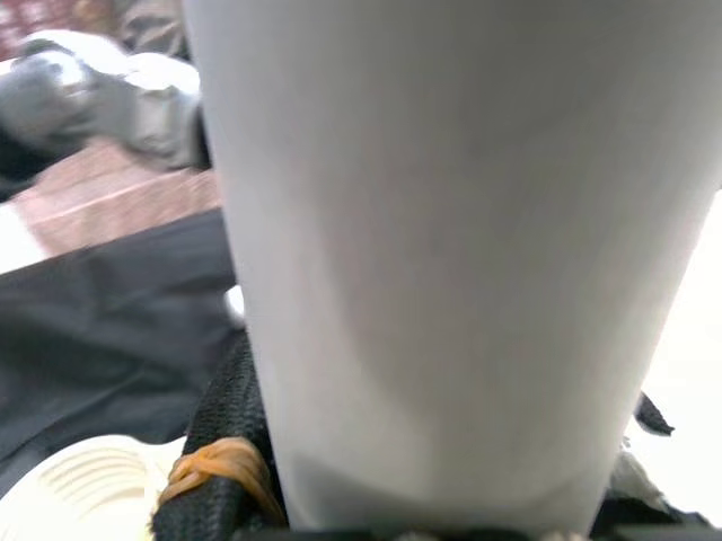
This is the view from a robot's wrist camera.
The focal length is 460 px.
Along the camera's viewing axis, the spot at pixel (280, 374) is 0.061 meters out.
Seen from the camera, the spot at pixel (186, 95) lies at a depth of 0.238 meters.
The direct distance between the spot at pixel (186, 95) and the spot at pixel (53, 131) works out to 0.092 meters.
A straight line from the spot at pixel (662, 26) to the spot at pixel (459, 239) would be 0.023 meters long.
